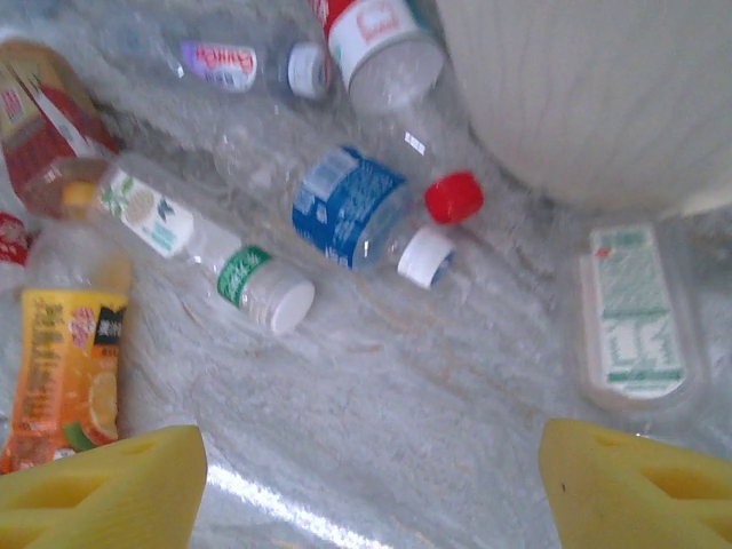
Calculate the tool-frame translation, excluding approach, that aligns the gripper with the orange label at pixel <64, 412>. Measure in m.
Left by 0.190 metres, down by 0.124 metres
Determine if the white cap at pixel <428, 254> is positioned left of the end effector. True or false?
False
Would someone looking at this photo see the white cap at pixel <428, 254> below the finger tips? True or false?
False
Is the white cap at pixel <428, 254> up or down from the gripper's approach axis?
Down
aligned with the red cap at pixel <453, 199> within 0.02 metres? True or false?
False
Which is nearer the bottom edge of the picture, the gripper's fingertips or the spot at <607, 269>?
The gripper's fingertips
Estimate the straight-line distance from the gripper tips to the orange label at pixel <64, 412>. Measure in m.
0.270 metres
